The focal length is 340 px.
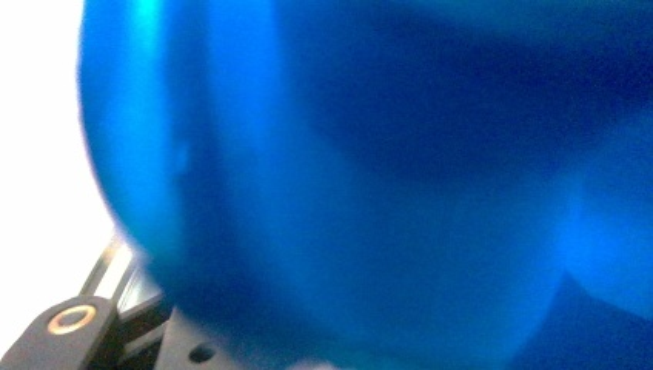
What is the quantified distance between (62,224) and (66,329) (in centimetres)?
23.1

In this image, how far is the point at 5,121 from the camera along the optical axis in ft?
0.902

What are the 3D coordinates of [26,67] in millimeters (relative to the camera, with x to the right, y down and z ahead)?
(-270, -106, 299)

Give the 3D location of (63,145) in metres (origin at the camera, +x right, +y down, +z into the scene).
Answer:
(-0.207, -0.031, 0.261)

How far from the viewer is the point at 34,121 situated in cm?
27.3

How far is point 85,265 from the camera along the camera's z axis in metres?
0.219

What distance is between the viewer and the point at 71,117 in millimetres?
271

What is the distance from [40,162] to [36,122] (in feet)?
0.137

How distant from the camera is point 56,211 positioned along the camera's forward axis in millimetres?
237

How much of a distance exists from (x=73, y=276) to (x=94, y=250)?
2.0cm

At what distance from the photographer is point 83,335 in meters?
0.051

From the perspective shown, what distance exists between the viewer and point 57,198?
0.792ft

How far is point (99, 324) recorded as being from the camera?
54mm

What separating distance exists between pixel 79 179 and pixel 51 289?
0.257 feet

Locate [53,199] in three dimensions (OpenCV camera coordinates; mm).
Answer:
(-199, 10, 241)

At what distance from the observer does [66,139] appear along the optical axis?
0.862 feet
